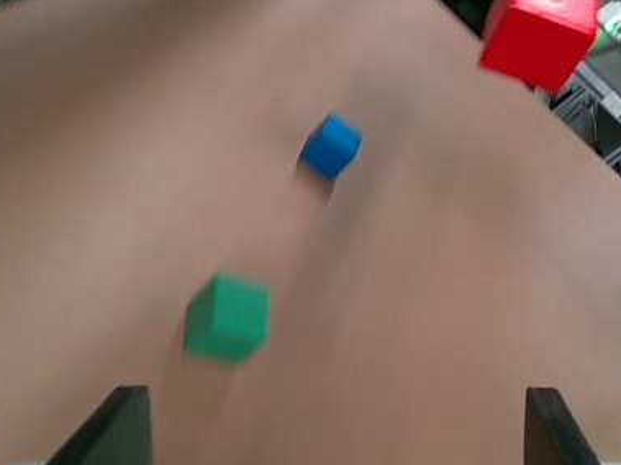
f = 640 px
After a 10 inches push forward along its pointing axis, is the end effector still shy of the red block? Reply YES or NO.
NO
Work out how far left or right the red block is from the claw.
3.6 inches to the right
Does the hand have to go higher or lower in its camera image to point at the red block?
Up
